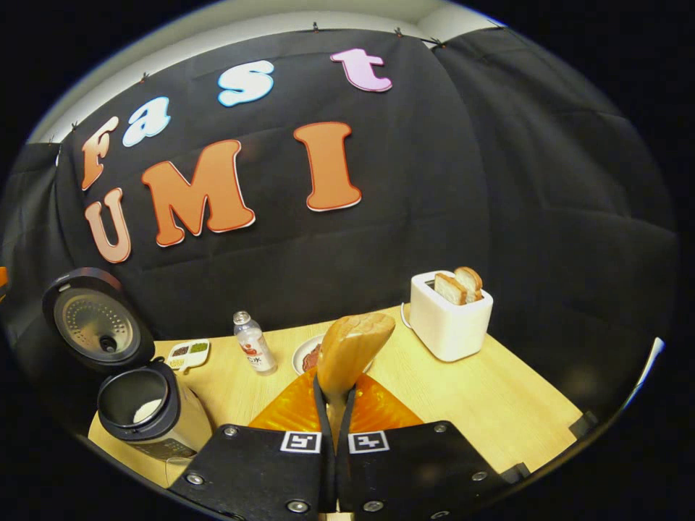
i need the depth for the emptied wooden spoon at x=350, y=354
Approx. 0.098 metres

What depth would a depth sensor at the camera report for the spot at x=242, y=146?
Approx. 0.553 metres

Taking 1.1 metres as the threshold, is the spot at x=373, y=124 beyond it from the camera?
No

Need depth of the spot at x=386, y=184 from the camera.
Approx. 0.671 metres

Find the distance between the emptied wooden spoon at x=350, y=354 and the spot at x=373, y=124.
Approx. 0.740 metres

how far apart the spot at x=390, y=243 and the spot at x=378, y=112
Approx. 0.496 metres

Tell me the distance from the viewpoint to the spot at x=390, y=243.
Approx. 0.733 metres

